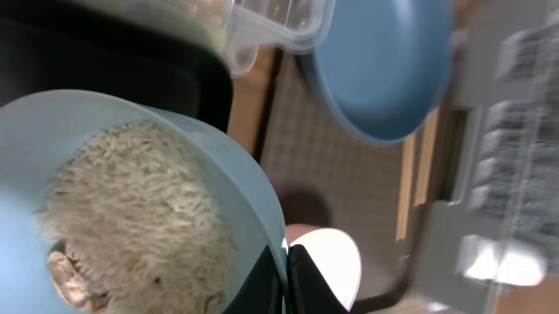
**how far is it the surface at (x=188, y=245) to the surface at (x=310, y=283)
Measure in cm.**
Around 6.2 cm, point to point.

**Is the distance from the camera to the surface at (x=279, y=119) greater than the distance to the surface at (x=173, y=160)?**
yes

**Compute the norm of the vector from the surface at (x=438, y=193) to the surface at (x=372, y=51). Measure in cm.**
Estimated: 25.6 cm.

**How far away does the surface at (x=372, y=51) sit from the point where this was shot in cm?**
Its depth is about 31.8 cm.

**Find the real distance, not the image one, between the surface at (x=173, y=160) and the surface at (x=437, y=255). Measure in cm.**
44.4 cm or so.

